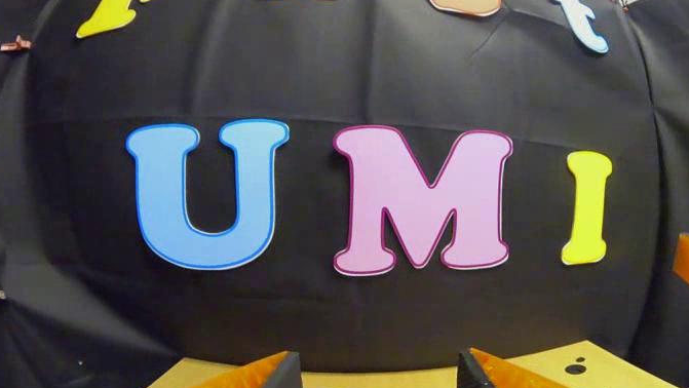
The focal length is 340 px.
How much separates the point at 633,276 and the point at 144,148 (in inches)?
49.31

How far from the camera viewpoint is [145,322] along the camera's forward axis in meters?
0.66

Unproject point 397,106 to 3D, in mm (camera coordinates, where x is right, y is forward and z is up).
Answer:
(98, 613, 192)

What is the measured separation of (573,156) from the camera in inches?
24.43

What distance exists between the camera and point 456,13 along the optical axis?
0.63 m

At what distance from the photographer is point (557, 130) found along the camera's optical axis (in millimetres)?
626

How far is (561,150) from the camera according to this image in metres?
0.62

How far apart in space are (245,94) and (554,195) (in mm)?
686

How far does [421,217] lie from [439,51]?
392 mm

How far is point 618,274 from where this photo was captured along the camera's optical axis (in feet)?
2.07

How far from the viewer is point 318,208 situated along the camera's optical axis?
61.0 centimetres

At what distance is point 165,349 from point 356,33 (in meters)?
0.96

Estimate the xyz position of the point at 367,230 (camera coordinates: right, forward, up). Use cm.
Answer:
(4.1, 61.0, -7.6)

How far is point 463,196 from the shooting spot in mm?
611

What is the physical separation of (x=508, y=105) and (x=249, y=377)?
70.7cm

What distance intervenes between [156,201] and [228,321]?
0.32 m

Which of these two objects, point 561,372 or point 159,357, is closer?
point 561,372

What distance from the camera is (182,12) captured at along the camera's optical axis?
0.59m

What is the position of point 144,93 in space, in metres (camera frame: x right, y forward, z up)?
(-0.432, 0.584, 0.240)
